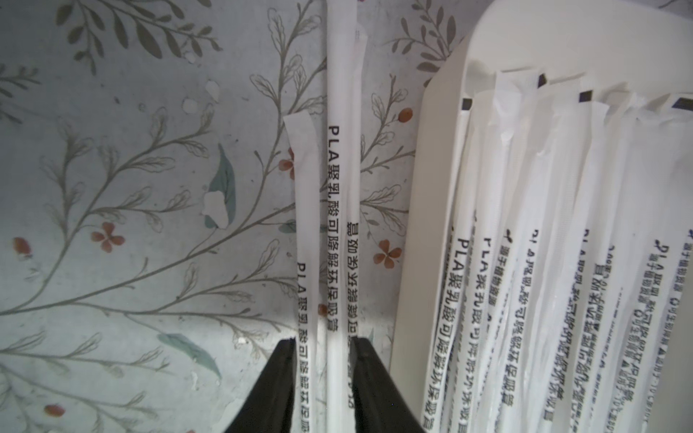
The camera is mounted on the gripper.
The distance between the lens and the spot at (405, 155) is 5 inches.
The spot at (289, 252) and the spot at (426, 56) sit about 4 inches from each other.
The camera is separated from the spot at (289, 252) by 4 inches.
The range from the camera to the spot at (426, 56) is 4 inches.
